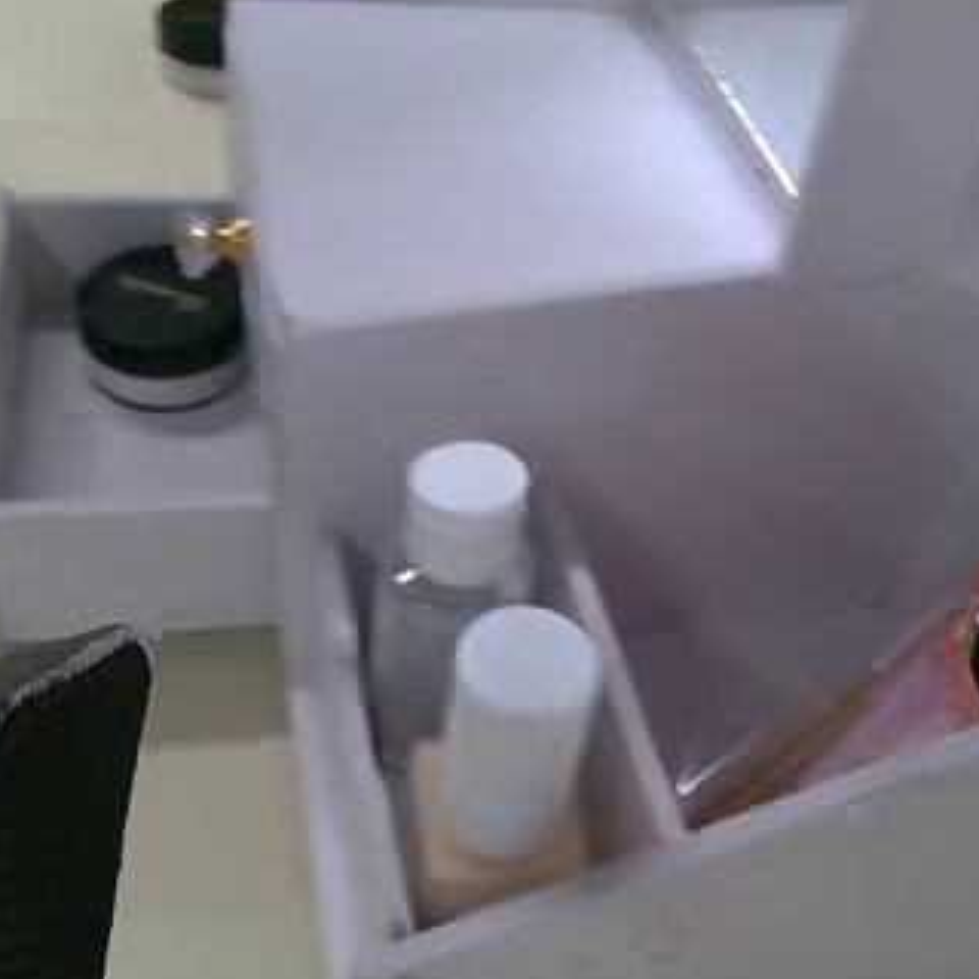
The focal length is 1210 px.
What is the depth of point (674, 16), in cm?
38.5
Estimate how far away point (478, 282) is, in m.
0.273
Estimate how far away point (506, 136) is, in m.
0.323
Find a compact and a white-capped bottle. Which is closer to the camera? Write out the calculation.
Compact: at (160, 331), depth ≈ 38.0 cm
White-capped bottle: at (460, 567), depth ≈ 25.6 cm
Depths: 25.6 < 38.0
Answer: white-capped bottle
